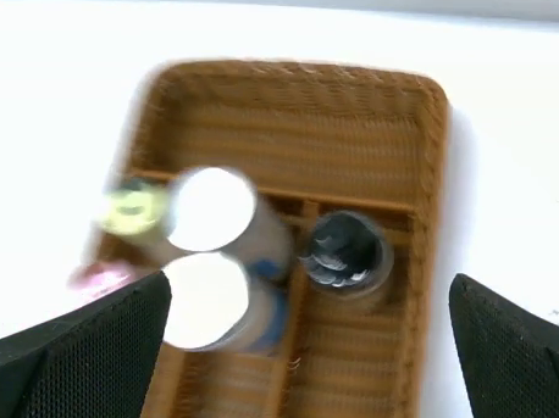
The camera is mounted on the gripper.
What's the depth of the black cap at <344, 252> in this frame?
A. 0.485 m
B. 0.314 m

B

Given the spot at <249, 302> and the spot at <449, 332>, return the one farther from the camera.
A. the spot at <249, 302>
B. the spot at <449, 332>

B

which is deeper the spot at <294, 252> or the spot at <236, 243>
A. the spot at <294, 252>
B. the spot at <236, 243>

A

